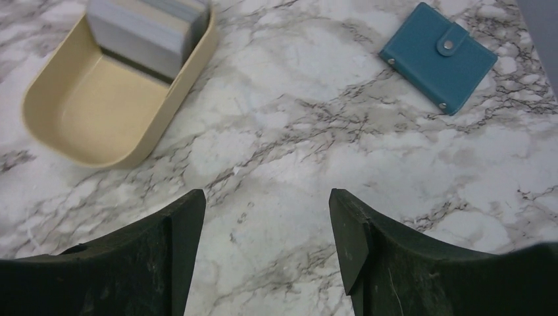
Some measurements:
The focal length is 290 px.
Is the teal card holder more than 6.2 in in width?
no
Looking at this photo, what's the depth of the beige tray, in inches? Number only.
10.7
